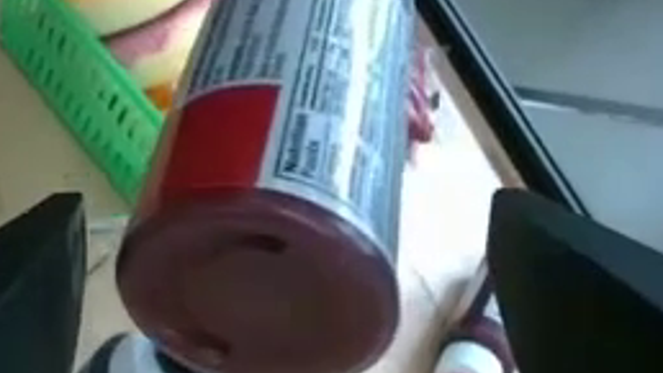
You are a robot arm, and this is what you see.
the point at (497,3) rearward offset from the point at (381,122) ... 2.8 m.
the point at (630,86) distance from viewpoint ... 3.1 m.
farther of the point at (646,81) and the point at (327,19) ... The point at (646,81).
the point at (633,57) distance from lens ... 3.2 m.
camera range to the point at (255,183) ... 0.1 m.
